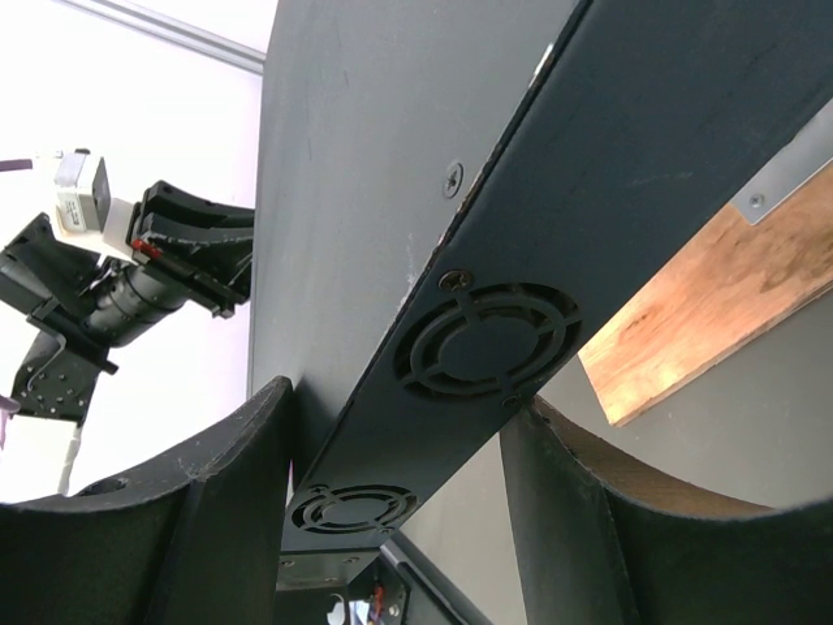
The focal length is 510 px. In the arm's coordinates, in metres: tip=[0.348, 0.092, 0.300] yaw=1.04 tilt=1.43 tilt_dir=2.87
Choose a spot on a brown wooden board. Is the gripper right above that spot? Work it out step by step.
Brown wooden board: pixel (742, 276)
Spot straight below the gripper: (403, 385)
Offset right in the picture ≈ -0.020 m, ignoring height (the point only appears right of the landing spot because of the viewpoint)
Offset up in the picture ≈ 0.118 m
Picture right, in the arm's axes = (cos(yaw), sin(yaw)) = (cos(1.04), sin(1.04)) = (0.506, 0.862)
Picture up, in the arm's axes = (-sin(yaw), cos(yaw)) = (-0.862, 0.506)
Move = offset right × picture right + offset up × picture up = -0.020 × (0.506, 0.862) + 0.118 × (-0.862, 0.506) = (-0.112, 0.042) m
Goal = tip + move = (0.348, 0.092) + (-0.112, 0.042) = (0.236, 0.134) m
Distance to move = √((-0.112)² + 0.042²) = 0.120 m
Lined up (within 0.02 m)? 0.120 ≥ 0.02, so no
